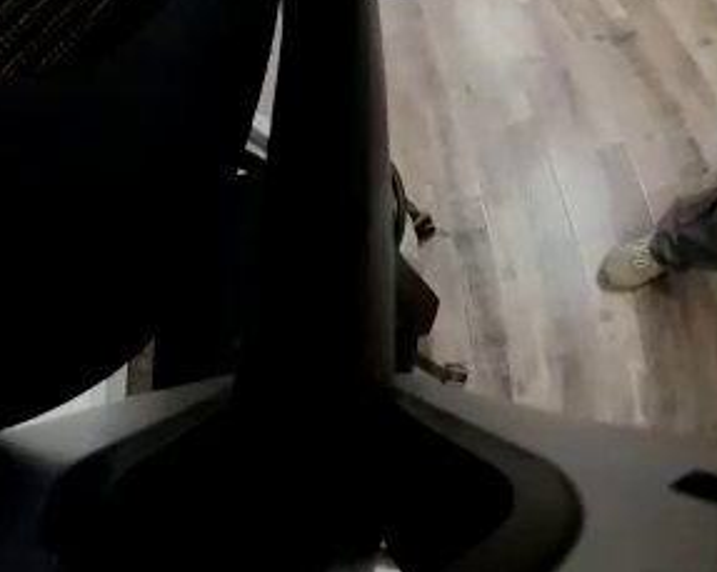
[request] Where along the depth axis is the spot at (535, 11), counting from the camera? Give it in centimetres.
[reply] ~103.9 cm
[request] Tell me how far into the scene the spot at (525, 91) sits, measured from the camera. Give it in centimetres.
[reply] ~104.2 cm
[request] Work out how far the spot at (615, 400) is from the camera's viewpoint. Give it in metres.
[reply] ~0.879 m
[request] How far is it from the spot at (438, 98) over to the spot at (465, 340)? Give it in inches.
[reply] ~30.7 in
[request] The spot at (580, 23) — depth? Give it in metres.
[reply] ~0.974 m
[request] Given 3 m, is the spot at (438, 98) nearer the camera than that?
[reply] yes
